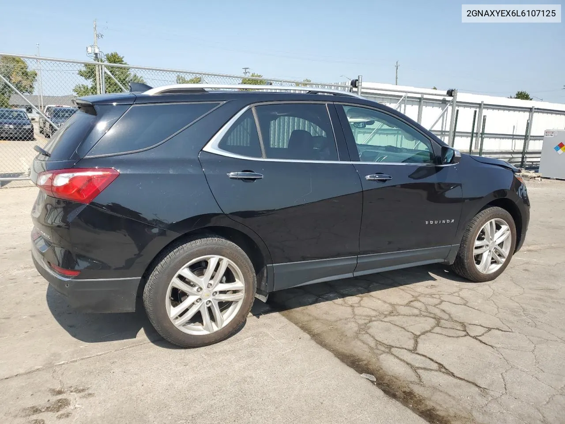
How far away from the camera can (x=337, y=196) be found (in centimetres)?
346

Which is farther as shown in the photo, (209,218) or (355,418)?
(209,218)

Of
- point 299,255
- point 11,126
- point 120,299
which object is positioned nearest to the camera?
point 120,299

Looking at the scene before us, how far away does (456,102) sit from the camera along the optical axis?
41.9 ft

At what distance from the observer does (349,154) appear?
363 cm

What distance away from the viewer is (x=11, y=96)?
8375 mm

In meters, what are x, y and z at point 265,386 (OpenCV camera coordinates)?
(-0.10, 1.07, 2.71)

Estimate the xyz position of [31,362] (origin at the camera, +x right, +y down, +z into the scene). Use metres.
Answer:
(-1.67, 1.00, 2.92)

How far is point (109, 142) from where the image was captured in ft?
9.30

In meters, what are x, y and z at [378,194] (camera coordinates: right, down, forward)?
(0.80, -0.15, 3.66)

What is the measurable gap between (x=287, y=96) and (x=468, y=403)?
2460 mm

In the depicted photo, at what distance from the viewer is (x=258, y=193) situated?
3141 mm

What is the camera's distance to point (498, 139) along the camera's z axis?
15.9m

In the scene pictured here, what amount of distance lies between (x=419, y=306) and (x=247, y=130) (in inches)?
86.6

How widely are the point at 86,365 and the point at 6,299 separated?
4.99ft

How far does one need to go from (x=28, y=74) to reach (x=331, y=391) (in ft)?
27.1

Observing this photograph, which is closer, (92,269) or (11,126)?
(92,269)

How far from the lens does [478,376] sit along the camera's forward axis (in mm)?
2861

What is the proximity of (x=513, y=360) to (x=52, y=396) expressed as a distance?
9.81ft

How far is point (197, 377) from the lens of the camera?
2793 mm

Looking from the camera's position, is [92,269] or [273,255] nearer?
[92,269]

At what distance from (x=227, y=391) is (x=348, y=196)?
5.60 ft

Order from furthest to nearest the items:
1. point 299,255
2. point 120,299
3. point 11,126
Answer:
point 11,126, point 299,255, point 120,299
